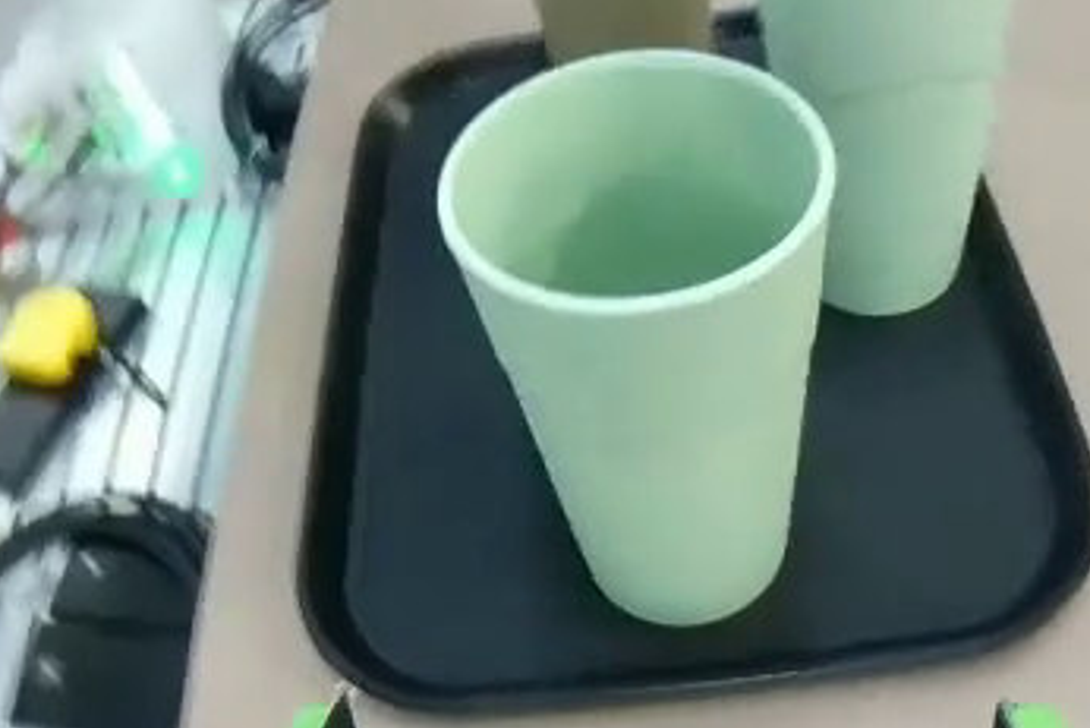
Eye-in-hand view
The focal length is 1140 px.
Does the mint cup seen at (634, 200) fit in 0.1 meters of space side to side? Return a boolean. Answer: True
Checking: how far is the tray from my camera right now? Answer in meters. Answer in a sentence. Answer: It's 0.366 meters away.
